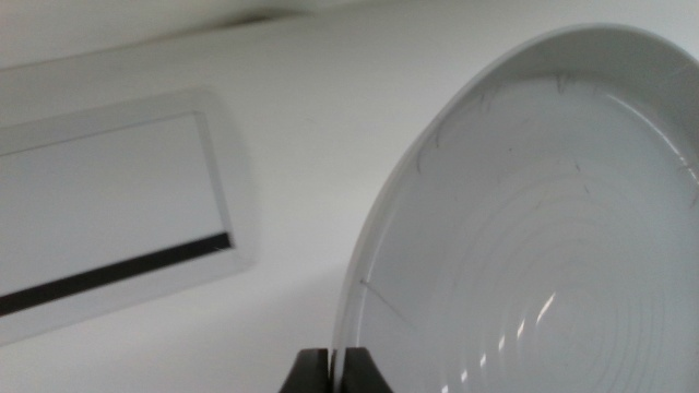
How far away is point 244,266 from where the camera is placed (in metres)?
0.315

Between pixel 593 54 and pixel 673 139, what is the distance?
0.048m

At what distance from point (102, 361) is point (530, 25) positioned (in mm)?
374

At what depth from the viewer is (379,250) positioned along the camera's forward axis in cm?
11.9

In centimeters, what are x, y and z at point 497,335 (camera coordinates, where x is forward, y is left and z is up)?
(13.7, -4.1, -3.8)

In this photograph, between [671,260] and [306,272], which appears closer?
[671,260]

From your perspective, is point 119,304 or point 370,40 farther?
point 370,40

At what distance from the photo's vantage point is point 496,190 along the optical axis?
137mm

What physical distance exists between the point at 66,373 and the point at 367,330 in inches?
9.80

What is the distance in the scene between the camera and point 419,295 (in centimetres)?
12.6

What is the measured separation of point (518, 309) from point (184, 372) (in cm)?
22.7

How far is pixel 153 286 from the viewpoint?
0.994 feet

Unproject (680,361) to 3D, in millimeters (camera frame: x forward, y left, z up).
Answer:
(173, -116, -58)

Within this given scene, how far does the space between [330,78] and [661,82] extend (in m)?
0.222

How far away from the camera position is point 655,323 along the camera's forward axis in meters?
0.166

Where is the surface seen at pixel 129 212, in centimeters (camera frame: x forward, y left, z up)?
(30.4, 13.4, -0.9)

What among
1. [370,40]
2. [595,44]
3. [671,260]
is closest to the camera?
[595,44]

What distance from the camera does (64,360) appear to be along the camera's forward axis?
28.8 centimetres

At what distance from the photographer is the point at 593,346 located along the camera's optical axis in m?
0.154

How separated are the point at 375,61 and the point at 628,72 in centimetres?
21.8

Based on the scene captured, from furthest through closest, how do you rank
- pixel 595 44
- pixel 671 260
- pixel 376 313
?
pixel 671 260 → pixel 595 44 → pixel 376 313

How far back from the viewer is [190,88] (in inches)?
12.72

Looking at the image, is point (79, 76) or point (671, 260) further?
point (79, 76)
